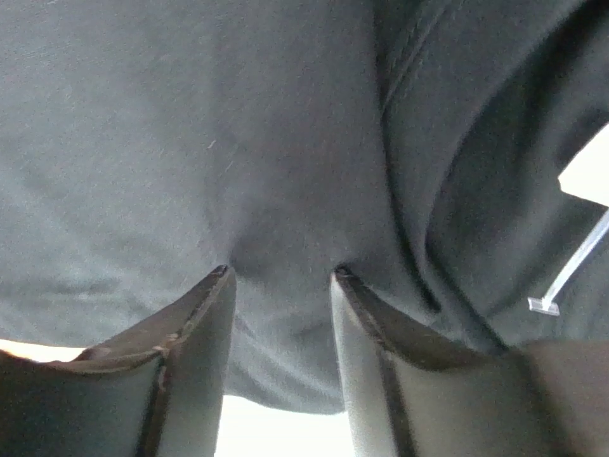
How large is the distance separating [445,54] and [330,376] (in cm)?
13.5

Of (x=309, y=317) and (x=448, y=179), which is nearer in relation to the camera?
(x=448, y=179)

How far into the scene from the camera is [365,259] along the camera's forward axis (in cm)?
13.9

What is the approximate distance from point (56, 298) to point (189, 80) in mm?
209

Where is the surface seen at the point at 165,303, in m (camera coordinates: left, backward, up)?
(0.076, -0.219, -0.041)

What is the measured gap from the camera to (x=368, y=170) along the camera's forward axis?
121 mm

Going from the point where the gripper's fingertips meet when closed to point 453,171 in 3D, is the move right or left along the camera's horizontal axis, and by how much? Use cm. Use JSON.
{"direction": "right", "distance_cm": 5.0}

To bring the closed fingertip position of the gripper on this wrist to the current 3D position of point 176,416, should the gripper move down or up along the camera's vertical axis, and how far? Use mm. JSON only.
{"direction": "down", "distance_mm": 17}

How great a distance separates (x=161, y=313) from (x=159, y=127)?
68mm

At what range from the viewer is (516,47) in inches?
3.65

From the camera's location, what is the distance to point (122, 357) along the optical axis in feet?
0.22

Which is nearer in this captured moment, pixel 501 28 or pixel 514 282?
pixel 501 28

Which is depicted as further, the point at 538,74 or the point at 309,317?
the point at 309,317

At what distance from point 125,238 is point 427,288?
0.13m

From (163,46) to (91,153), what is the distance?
6.1cm

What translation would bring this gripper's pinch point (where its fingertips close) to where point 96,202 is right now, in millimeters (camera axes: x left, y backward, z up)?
(82, -24, 28)

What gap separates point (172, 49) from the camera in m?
0.12

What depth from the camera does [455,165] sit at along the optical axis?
116mm

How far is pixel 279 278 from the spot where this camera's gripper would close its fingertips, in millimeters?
7

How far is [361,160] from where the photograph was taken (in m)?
0.12

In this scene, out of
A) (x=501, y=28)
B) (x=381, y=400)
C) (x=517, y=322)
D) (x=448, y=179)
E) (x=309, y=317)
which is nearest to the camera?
(x=381, y=400)

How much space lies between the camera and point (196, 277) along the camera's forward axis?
18.5cm

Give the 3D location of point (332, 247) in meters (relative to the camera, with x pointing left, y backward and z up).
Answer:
(-0.009, -0.140, -0.007)

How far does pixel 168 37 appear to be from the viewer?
11.2 cm

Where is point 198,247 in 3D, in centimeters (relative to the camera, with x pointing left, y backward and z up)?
(4.5, -17.1, -0.8)

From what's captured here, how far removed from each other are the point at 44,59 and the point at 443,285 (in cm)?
15.1

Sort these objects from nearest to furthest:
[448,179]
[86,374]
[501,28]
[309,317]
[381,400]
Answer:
[86,374]
[381,400]
[501,28]
[448,179]
[309,317]
